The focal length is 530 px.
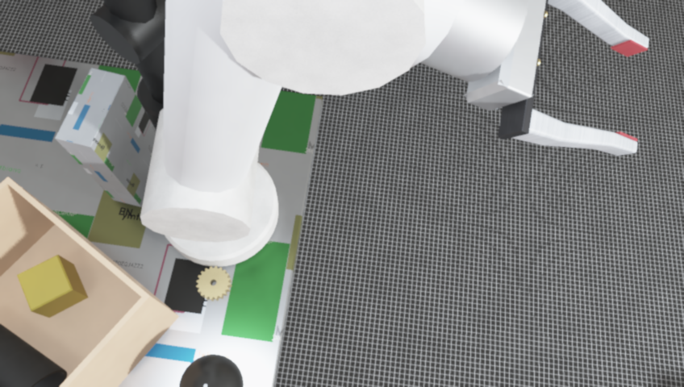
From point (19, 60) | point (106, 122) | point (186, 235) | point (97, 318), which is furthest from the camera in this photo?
point (19, 60)

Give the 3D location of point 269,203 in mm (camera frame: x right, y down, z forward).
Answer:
(-88, 12, 637)

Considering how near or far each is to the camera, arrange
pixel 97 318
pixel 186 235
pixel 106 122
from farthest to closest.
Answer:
pixel 97 318 > pixel 186 235 > pixel 106 122

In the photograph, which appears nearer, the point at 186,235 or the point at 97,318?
the point at 186,235

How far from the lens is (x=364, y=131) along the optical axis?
1769 millimetres

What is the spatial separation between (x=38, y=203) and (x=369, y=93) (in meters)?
1.396

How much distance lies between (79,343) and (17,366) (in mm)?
75

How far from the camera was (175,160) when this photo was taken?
0.459 m

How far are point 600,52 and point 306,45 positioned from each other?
77.38 inches

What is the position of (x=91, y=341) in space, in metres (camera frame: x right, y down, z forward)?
(-0.282, 0.167, 0.598)

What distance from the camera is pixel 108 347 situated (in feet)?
1.627

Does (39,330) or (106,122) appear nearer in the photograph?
(106,122)

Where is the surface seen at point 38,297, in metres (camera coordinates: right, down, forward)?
(-0.326, 0.112, 0.569)

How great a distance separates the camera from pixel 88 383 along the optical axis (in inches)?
20.00

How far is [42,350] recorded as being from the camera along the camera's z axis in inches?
23.31

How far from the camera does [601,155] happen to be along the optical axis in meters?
1.780

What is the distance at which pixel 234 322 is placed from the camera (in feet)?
2.024

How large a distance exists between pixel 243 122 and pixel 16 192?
0.330 meters

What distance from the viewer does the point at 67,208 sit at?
0.659 metres

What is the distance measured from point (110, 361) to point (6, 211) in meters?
0.199

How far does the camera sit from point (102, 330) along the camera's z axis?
0.603 meters

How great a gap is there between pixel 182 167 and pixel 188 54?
6.33 inches
